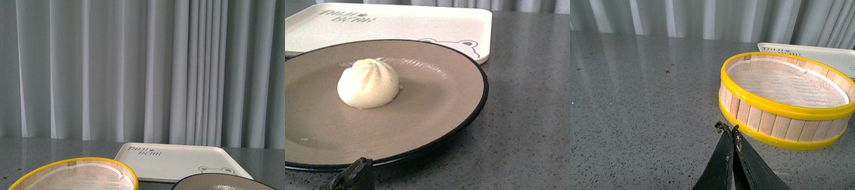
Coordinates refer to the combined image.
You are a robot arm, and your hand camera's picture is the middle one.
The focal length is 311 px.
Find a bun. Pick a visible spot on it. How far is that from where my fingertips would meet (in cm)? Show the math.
Where the fingertips would meet: at (491, 167), depth ≈ 10.0 cm
Bun: at (369, 82), depth ≈ 28.6 cm
Ahead = object depth − fingertip depth = 28.6 − 10.0 = 18.6 cm
Right of the fingertips ≈ -9.9 cm
Down from the fingertips ≈ -3.6 cm
Distance = √(ahead² + right² + down²) = √(18.6² + (-9.9)² + (-3.6)²) = 21.4 cm
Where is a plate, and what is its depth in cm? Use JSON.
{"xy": [295, 134], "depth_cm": 25.8}
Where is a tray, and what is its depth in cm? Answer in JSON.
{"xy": [374, 28], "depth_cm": 58.1}
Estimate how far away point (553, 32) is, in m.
0.596
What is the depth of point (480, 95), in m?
0.272
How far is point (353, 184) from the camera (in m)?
0.083
